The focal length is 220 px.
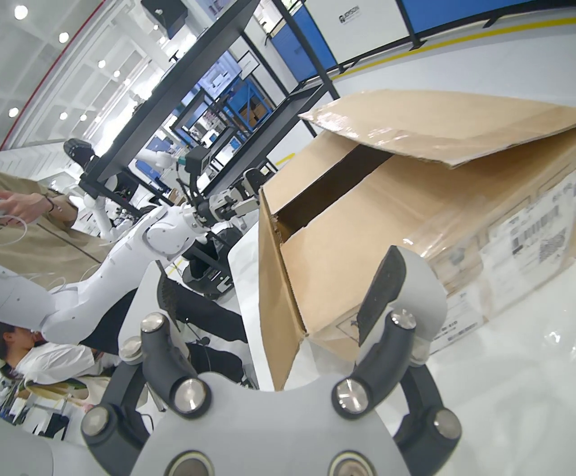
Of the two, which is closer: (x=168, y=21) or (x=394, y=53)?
(x=394, y=53)

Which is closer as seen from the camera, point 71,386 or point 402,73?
point 71,386

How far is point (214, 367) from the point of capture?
0.895 m

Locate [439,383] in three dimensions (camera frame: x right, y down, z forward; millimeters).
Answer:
(164, 143, 213)

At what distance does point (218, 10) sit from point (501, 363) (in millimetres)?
4474

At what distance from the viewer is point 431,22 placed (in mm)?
1793

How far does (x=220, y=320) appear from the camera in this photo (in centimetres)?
102.4

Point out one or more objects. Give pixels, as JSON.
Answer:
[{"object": "box", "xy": [360, 226]}]

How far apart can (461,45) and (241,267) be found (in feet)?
8.565

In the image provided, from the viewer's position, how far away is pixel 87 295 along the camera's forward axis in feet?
1.615

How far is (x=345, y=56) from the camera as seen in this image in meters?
2.811

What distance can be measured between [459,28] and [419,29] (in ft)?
1.214

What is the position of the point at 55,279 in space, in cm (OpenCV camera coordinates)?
(-64.4, 10.4, 60.2)

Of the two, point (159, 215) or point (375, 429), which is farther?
point (159, 215)

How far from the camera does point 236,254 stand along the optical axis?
655mm

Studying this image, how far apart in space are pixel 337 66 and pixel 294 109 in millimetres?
3118

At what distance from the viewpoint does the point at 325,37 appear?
108.63 inches

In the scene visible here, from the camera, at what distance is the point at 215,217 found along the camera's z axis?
17.12 inches
